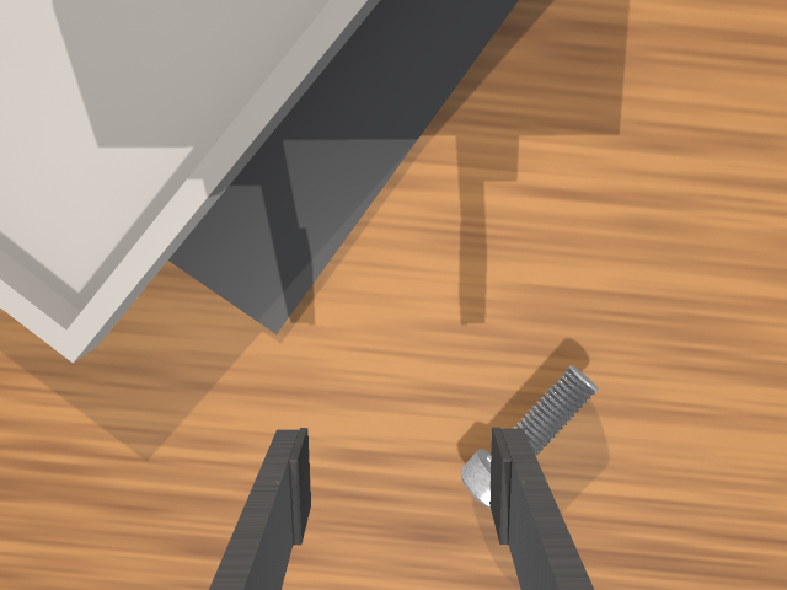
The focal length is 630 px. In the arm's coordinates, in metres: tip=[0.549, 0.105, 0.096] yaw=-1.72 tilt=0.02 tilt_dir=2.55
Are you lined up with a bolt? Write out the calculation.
Bolt: pixel (534, 427)
Going straight down, the gripper lands at: (400, 384)
Gap right in the image ≈ 0.043 m
Gap up in the image ≈ -0.009 m
Image right, in the arm's axes = (cos(yaw), sin(yaw)) = (cos(-1.72), sin(-1.72)) = (-0.149, -0.989)
Image up, in the arm's axes = (-sin(yaw), cos(yaw)) = (0.989, -0.149)
Move = gap right * image right + gap up * image up = 0.043 * (-0.149, -0.989) + (-0.009) * (0.989, -0.149) = (-0.015, -0.041) m
New position = tip + move = (0.549, 0.105) + (-0.015, -0.041) = (0.534, 0.064) m
Distance to move = sqrt((-0.015)^2 + (-0.041)^2) = 0.044 m
Lined up (within 0.02 m)? 0.044 >= 0.02, so no
